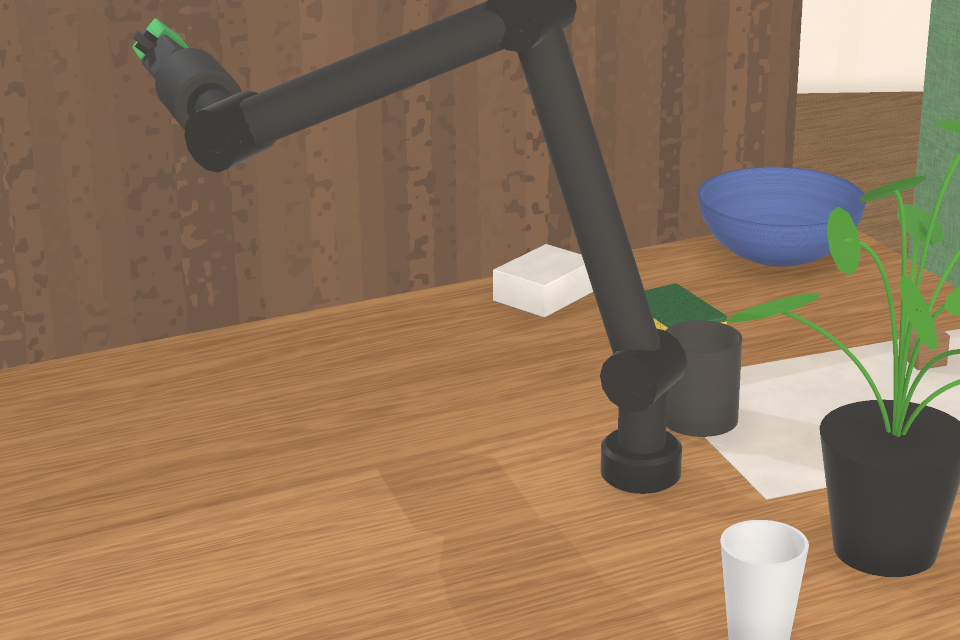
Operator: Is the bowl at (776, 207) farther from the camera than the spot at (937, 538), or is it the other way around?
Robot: the bowl at (776, 207)
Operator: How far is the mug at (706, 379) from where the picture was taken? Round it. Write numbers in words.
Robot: one hundred eighty centimetres
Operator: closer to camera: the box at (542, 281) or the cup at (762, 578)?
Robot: the cup
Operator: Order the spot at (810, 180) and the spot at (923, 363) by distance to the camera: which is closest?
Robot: the spot at (923, 363)
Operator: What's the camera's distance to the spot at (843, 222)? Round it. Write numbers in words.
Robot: one hundred fifty-two centimetres
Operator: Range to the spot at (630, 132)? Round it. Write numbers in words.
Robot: two hundred thirty-two centimetres
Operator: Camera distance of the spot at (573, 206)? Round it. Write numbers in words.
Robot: one hundred sixty-seven centimetres
